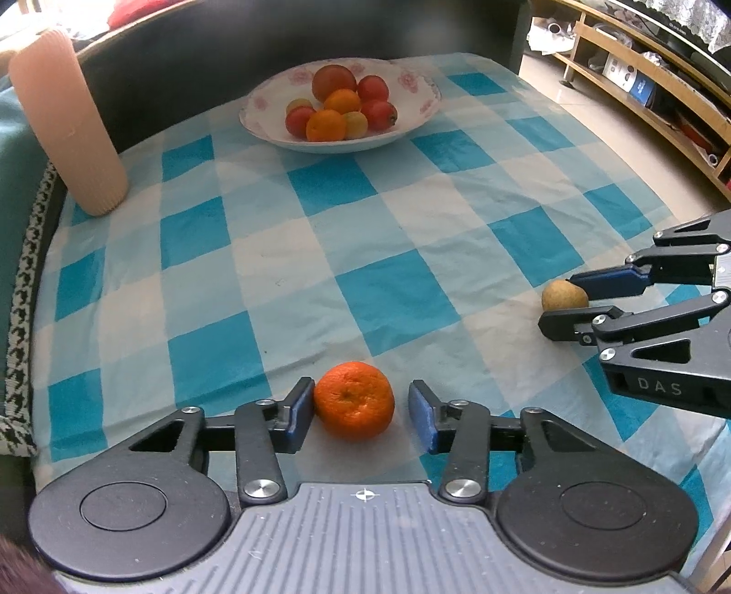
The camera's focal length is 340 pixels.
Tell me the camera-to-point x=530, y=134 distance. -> Close to 10.9 in.
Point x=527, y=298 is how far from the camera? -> Looks like 7.6 in.
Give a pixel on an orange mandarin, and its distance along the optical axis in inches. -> x=354, y=400, 5.1 in
